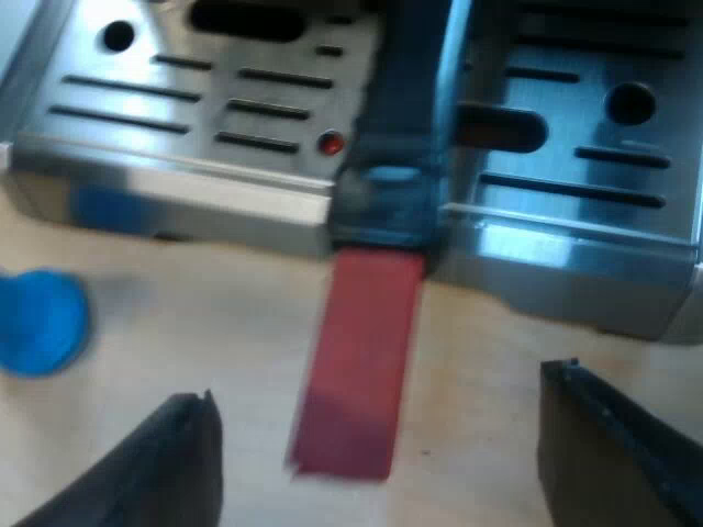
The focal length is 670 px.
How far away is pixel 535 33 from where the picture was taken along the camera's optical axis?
273 mm

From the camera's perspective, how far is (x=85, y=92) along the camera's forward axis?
29.4 centimetres

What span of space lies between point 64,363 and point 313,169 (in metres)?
0.151

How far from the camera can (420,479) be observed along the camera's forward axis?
275 millimetres

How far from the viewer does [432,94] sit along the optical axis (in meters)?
0.151

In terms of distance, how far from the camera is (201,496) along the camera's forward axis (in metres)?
0.111

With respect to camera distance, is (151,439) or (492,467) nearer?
(151,439)

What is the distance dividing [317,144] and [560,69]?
10.0 cm

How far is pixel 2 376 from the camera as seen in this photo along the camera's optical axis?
0.318 m

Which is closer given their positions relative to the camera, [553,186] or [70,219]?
[553,186]

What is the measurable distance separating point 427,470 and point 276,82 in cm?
17.3

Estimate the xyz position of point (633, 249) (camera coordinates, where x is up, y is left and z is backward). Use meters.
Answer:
(0.009, -0.096, -0.238)

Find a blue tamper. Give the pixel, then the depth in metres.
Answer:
(38, 324), 0.299 metres

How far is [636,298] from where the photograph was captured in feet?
0.805

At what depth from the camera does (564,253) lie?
243 mm

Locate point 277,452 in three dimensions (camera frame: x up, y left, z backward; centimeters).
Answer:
(-7.6, 3.6, -28.7)

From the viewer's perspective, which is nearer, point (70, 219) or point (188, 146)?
point (188, 146)

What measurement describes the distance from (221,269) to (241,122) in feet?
0.246
